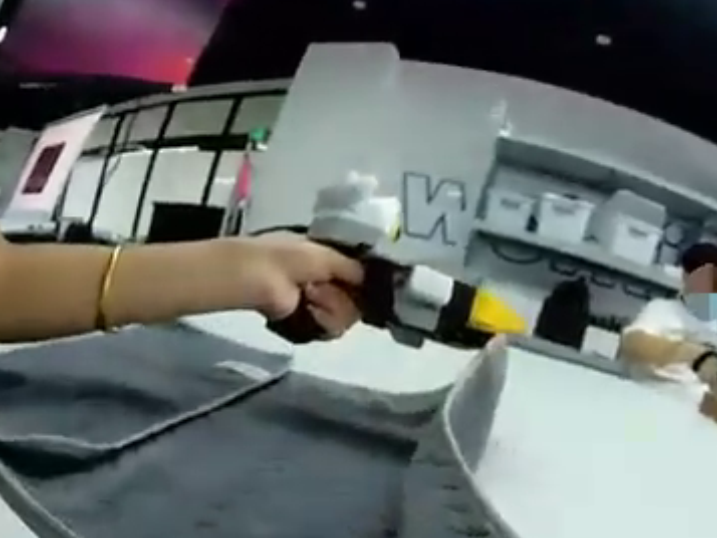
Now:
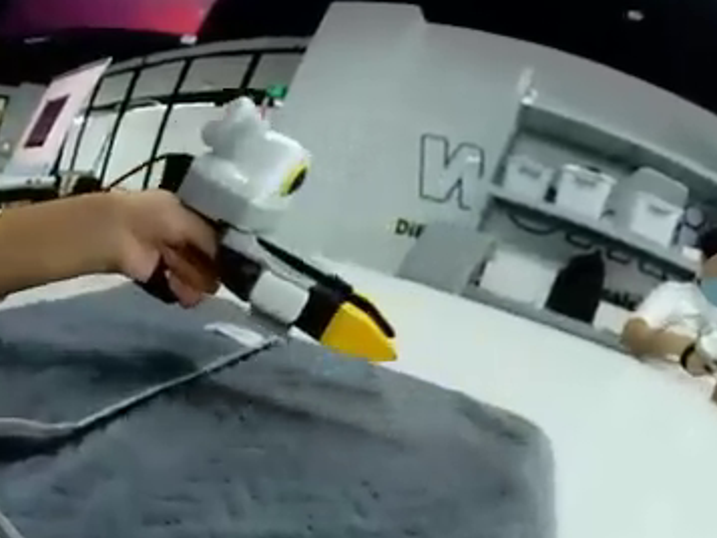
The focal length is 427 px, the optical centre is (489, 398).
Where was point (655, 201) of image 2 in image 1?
[634, 223]
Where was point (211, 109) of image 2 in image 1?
[196, 153]
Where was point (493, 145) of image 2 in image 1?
[472, 179]
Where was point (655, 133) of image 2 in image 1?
[629, 155]
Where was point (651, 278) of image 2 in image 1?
[635, 298]
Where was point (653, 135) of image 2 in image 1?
[628, 157]
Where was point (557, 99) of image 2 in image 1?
[532, 129]
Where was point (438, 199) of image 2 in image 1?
[423, 236]
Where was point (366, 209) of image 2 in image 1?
hidden
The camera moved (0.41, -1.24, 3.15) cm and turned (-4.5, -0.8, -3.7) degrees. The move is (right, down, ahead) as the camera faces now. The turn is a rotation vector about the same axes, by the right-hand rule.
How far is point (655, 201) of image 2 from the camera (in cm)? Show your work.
Same point in image 1: (634, 223)
Lens distortion: too large to triangulate
Depth: about 198.4 cm
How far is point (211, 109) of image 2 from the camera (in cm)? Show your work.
Same point in image 1: (196, 153)
Lens distortion: too large to triangulate
Depth: about 270.5 cm
